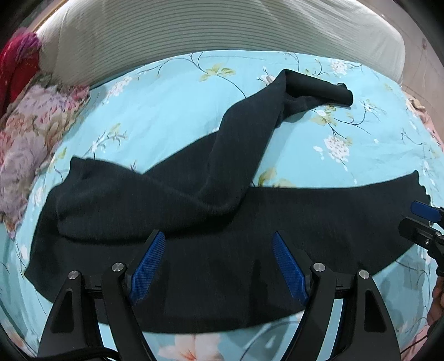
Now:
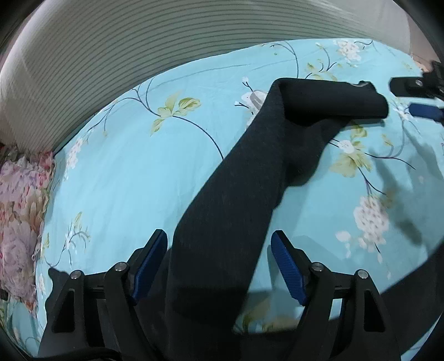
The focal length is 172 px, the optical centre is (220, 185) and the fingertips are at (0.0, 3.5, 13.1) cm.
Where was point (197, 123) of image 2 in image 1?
[233, 82]
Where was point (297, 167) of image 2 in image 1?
[290, 112]
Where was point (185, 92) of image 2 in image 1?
[226, 65]
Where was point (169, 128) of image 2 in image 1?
[213, 81]
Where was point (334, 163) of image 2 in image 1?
[312, 118]
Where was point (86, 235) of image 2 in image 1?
[123, 137]
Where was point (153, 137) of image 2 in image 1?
[202, 83]
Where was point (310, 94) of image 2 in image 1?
[303, 81]
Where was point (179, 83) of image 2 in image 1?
[223, 59]
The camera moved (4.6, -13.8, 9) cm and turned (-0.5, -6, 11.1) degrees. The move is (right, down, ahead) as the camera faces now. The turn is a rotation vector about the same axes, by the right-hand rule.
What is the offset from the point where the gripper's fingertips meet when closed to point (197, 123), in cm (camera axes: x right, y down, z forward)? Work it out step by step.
Match in image 1: (233, 82)
Lens distortion: too large to triangulate
Estimated depth ≈ 22.1 cm
Right of the camera ≈ -3.1 cm
Down from the camera ≈ -8.4 cm
From the fingertips = (right, down, depth) - fingertips = (-3.1, -8.4, 22.1) - (0.0, 3.5, 13.1) = (-3.1, -11.9, 9.0) cm
Between the fingers? no
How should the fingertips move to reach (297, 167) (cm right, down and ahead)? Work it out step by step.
Match in image 1: (290, 112)
Lens distortion: too large to triangulate
Estimated depth ≈ 15.8 cm
Right of the camera ≈ 7.6 cm
Down from the camera ≈ -1.7 cm
From the fingertips = (right, down, depth) - fingertips = (7.6, -1.7, 15.8) - (0.0, 3.5, 13.1) = (7.6, -5.2, 2.7) cm
Between the fingers? no
